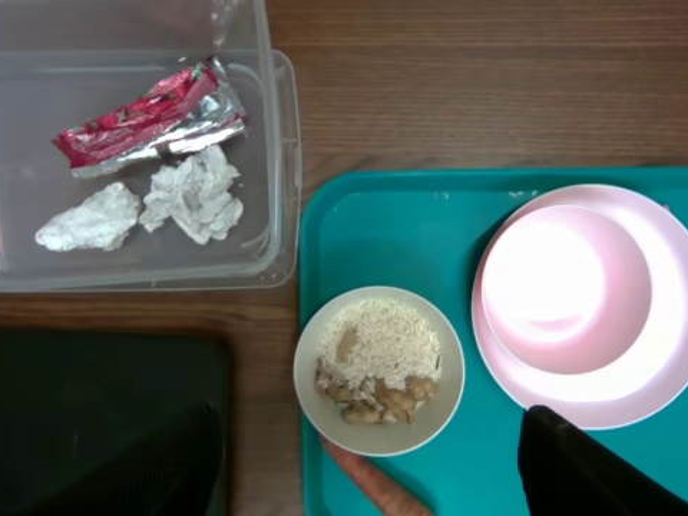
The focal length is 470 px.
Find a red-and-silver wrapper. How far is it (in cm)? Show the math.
Location: (185, 116)
Edges: (72, 169), (234, 90)
Span in the image = sqrt((234 - 72)^2 + (169 - 90)^2) = 180 px
True span ≈ 13.0 cm
Distance from the camera = focal length * true span / span in the image = 470 * 13.0 / 180 = 33.9 cm
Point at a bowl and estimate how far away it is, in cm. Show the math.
Location: (369, 439)
Edges: (294, 371), (465, 371)
Span in the image = 465 - 294 = 171 px
True span ≈ 12.1 cm
Distance from the camera = focal length * true span / span in the image = 470 * 12.1 / 171 = 33.3 cm
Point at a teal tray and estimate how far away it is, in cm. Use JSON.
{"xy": [397, 227], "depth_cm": 37.3}
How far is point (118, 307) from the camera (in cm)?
37.4
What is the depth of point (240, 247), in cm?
36.7
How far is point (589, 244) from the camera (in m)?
0.366
